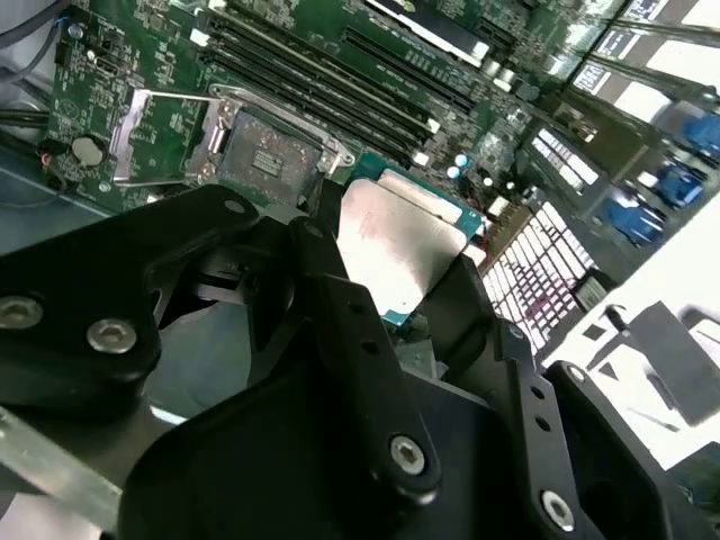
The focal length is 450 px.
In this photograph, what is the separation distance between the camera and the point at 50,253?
0.071m

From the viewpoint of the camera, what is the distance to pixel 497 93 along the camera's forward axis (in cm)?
27.7

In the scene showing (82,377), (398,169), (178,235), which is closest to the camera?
(82,377)

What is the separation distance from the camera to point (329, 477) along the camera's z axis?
6.5 centimetres

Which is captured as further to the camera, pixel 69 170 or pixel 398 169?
pixel 69 170

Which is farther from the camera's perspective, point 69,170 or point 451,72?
point 69,170

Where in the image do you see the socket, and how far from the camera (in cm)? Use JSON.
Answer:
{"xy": [266, 156], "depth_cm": 30.4}

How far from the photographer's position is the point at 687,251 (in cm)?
16.2

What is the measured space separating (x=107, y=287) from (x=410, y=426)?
53mm

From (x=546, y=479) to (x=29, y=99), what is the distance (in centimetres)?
38.1

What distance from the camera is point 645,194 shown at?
0.190 meters

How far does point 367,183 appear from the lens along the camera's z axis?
0.463 ft

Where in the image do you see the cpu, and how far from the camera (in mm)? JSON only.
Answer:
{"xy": [401, 236], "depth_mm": 151}

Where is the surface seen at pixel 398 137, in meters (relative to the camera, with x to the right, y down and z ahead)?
(0.026, -0.084, 0.292)

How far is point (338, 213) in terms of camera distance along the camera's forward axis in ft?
0.441

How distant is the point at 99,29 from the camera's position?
0.267 metres

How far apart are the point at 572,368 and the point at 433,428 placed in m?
0.056

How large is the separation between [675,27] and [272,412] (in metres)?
0.289

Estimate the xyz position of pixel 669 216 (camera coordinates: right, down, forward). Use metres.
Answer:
(0.126, -0.020, 0.179)
